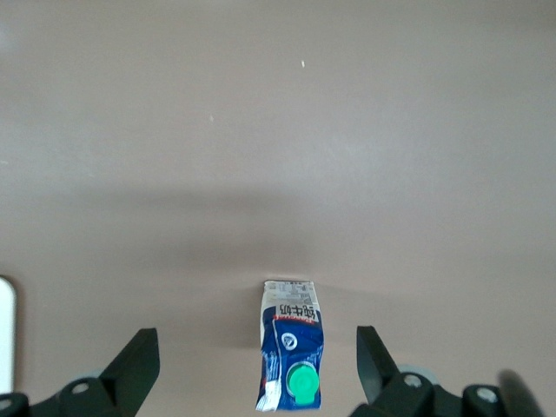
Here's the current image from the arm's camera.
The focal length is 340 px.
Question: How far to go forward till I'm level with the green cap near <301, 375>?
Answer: Around 15.2cm

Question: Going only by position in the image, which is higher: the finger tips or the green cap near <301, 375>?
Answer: The finger tips

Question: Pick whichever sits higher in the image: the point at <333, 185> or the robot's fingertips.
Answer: The point at <333, 185>

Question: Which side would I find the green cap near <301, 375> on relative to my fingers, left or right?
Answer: Right

